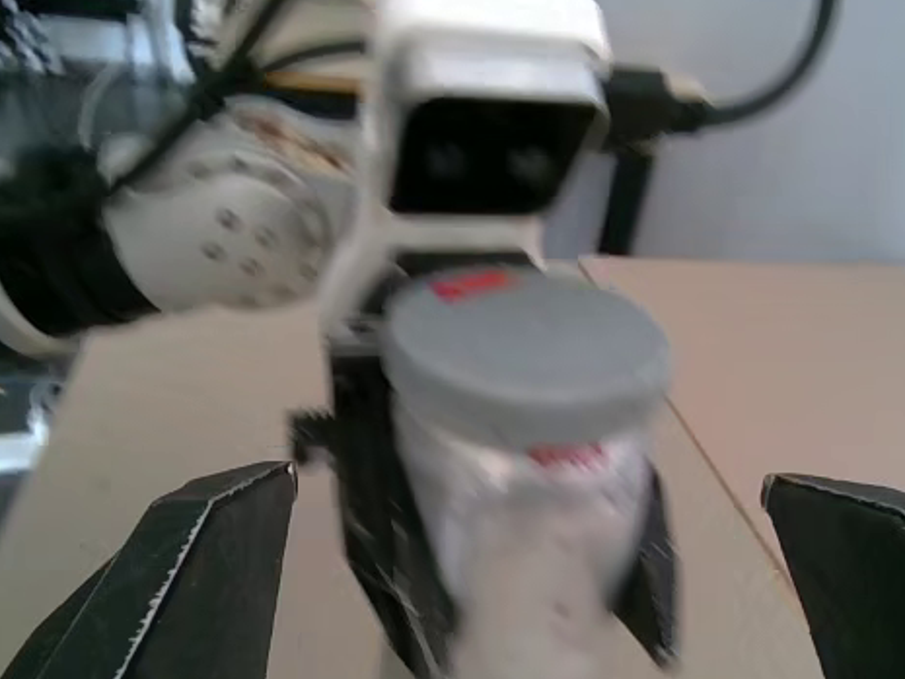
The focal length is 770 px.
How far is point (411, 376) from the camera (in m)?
0.120
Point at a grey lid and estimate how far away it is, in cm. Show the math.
Location: (516, 360)
Edge pixels: (384, 358), (668, 358)
Size in the image = 668 - 384 = 284 px
Real size ≈ 4.6 cm
Depth = focal length × real size / size in the image = 770 × 4.6 / 284 = 12.5 cm
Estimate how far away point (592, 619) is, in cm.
13.9
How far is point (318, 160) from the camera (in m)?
0.228
